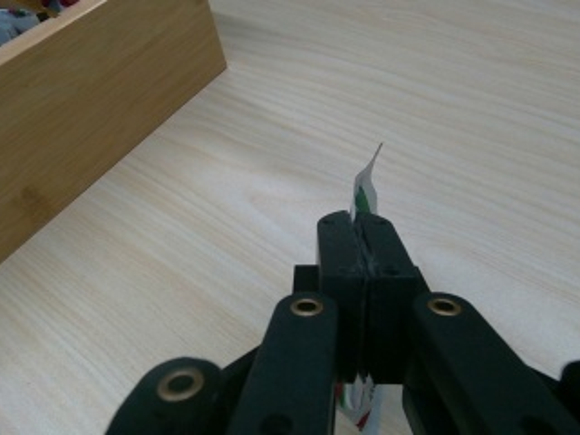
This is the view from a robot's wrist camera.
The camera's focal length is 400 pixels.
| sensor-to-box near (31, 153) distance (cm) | 19.2 |
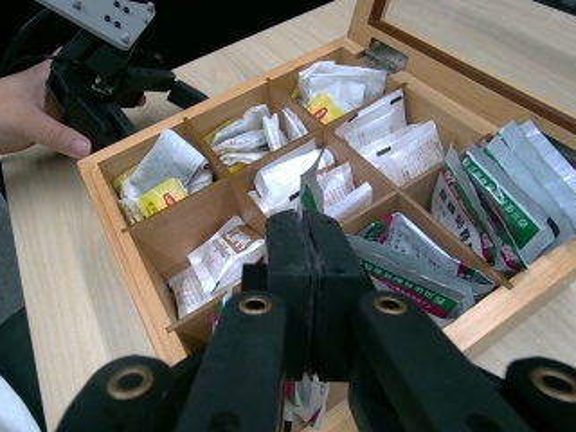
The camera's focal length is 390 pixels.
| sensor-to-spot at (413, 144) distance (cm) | 26.1 |
